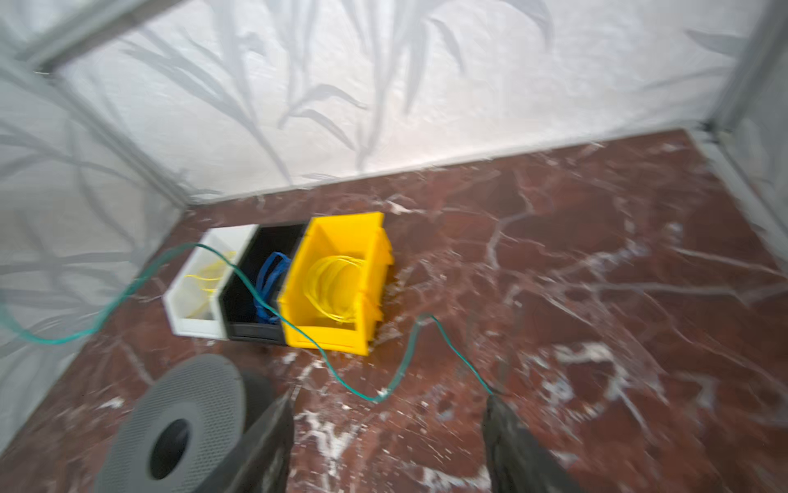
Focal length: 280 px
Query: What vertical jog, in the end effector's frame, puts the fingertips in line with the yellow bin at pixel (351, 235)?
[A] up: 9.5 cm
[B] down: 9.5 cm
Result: B
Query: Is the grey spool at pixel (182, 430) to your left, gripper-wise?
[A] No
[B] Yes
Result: B
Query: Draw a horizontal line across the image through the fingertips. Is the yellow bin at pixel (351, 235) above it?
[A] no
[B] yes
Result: B
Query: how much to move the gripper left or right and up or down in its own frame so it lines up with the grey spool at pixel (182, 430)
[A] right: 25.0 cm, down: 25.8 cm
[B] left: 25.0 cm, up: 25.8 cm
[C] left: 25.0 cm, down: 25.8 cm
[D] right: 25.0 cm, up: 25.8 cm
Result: C
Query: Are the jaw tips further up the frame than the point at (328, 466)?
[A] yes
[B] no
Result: A
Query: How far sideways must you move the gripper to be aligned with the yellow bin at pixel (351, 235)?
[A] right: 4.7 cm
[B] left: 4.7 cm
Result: B
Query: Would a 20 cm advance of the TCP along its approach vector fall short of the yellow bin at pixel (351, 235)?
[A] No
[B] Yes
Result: B
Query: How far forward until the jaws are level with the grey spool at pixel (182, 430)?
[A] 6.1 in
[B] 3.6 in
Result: A
